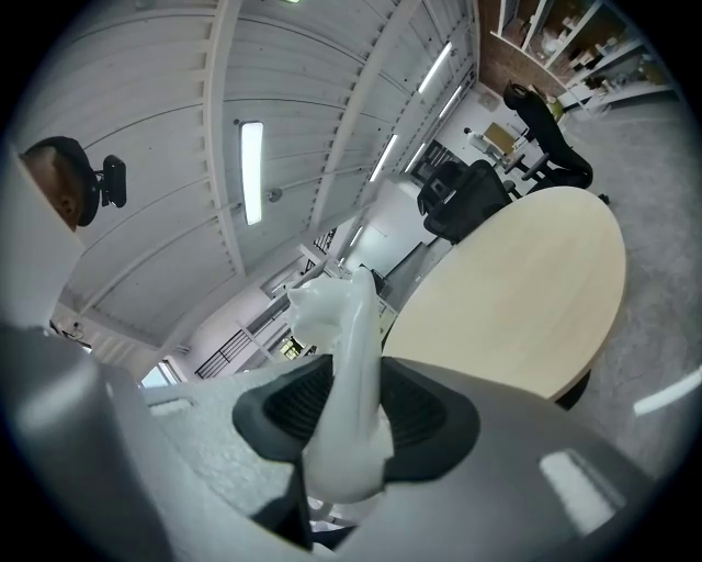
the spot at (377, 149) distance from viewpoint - 9.7 feet
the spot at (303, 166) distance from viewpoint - 6.3 feet
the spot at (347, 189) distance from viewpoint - 10.8 feet
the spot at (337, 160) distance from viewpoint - 7.1 feet
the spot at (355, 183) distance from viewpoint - 11.1 feet
